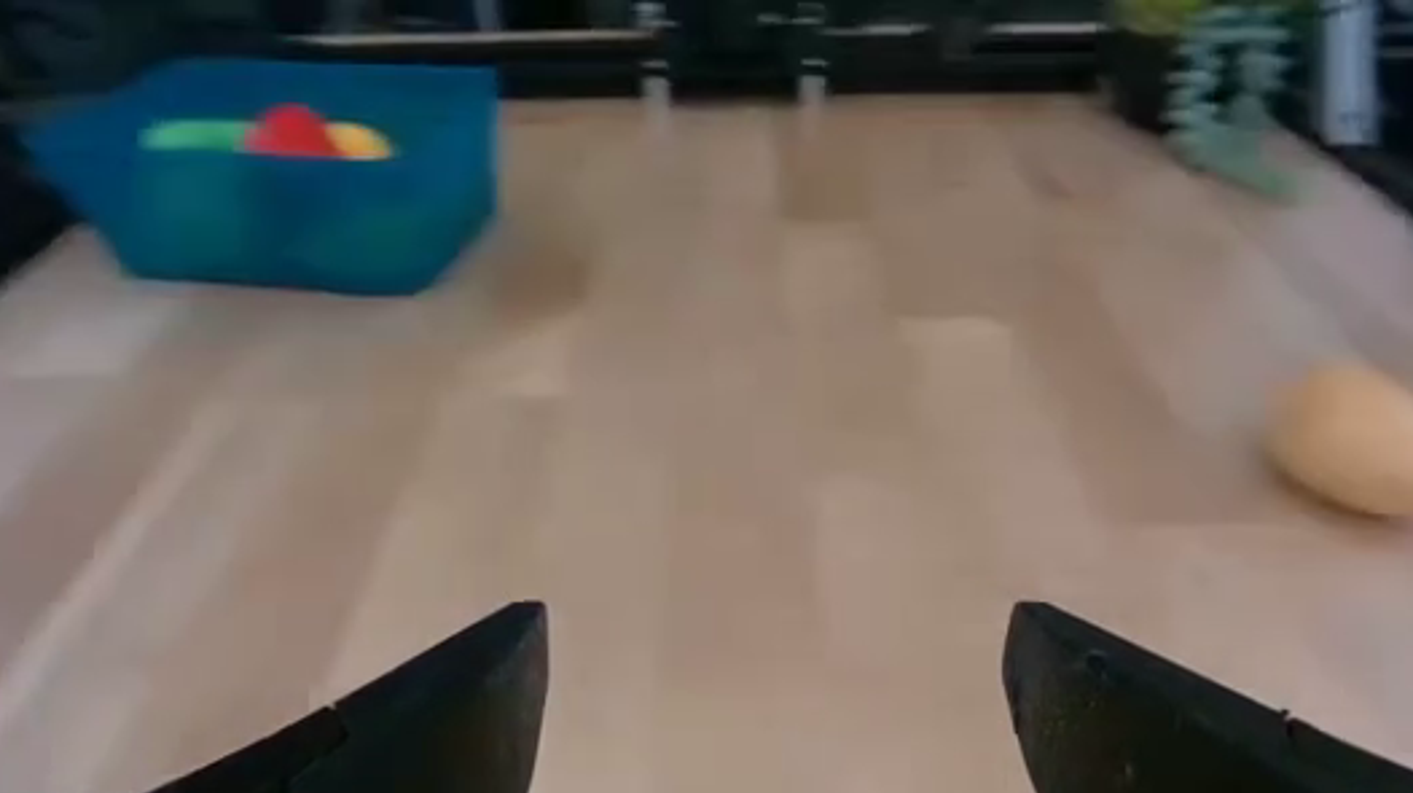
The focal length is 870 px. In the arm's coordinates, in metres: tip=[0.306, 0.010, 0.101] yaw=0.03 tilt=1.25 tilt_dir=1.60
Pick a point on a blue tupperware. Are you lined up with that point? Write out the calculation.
Blue tupperware: pixel (216, 216)
Going straight down, the gripper lands: below the picture
Gap right in the picture ≈ -0.227 m
Gap up in the picture ≈ 0.303 m
Picture right, in the arm's axes = (cos(yaw), sin(yaw)) = (cos(0.03), sin(0.03)) = (1.000, 0.030)
Picture up, in the arm's axes = (-sin(yaw), cos(yaw)) = (-0.030, 1.000)
Move = gap right * picture right + gap up * picture up = -0.227 * (1.000, 0.030) + 0.303 * (-0.030, 1.000) = (-0.236, 0.296) m
Goal = tip + move = (0.306, 0.010) + (-0.236, 0.296) = (0.070, 0.306) m
Length of the move = sqrt((-0.236)^2 + 0.296^2) = 0.379 m
Lined up (within 0.02 m)? 0.379 >= 0.02, so no
